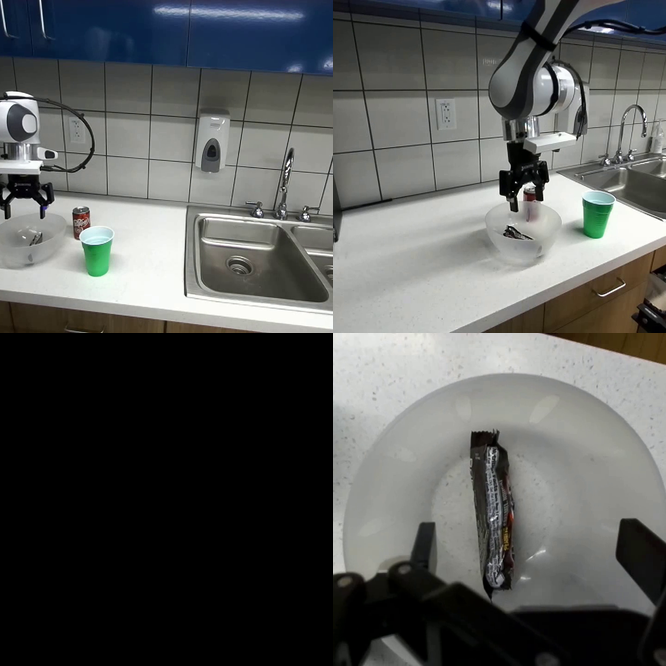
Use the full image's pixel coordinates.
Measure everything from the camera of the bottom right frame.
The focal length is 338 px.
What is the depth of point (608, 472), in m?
0.218
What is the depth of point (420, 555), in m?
0.126
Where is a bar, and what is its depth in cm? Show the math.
Location: (494, 514)
Edges: (486, 431), (502, 590)
Size in the image = √((502 - 486)² + (590 - 431)²) = 160 px
Real size ≈ 11.7 cm
Depth = focal length × real size / size in the image = 338 × 11.7 / 160 = 24.7 cm
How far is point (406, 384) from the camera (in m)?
0.270
